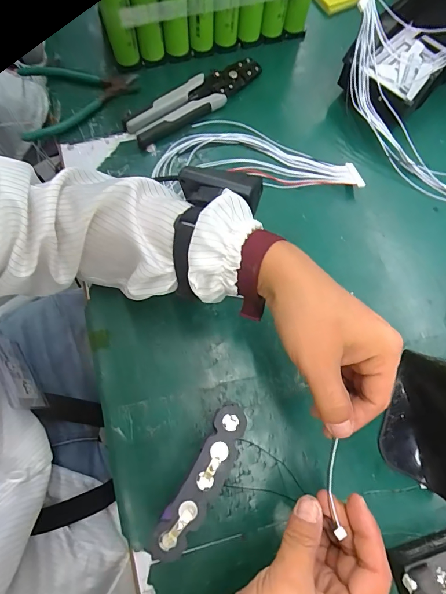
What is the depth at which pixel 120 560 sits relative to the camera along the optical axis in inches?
16.45

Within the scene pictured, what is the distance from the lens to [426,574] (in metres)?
0.28

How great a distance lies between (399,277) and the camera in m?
0.40

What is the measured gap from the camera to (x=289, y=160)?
0.44 meters

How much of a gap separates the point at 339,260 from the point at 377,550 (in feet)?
0.90

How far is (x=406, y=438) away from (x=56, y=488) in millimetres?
391

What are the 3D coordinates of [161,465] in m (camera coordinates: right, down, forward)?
(-0.056, 0.155, 0.330)

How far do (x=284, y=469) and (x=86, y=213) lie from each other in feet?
0.93

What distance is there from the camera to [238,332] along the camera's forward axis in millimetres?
372

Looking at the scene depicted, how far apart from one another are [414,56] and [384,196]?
21.1 cm

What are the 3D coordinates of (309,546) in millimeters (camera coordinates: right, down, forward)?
(58, 167, 239)

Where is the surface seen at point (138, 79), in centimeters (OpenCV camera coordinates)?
(-10.7, -27.6, 45.3)

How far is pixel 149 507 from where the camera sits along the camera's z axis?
0.32 m

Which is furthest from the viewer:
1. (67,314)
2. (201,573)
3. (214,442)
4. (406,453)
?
(67,314)

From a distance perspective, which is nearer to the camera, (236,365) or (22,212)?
(22,212)

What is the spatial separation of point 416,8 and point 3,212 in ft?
1.87

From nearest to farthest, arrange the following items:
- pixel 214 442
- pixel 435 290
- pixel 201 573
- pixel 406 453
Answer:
pixel 214 442, pixel 201 573, pixel 406 453, pixel 435 290

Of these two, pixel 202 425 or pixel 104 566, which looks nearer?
pixel 202 425

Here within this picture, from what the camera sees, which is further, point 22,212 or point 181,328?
point 181,328

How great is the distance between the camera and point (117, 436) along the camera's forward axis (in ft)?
1.09

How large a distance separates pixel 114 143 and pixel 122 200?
0.19 meters

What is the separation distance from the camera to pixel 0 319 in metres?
0.52

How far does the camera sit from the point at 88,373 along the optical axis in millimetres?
536
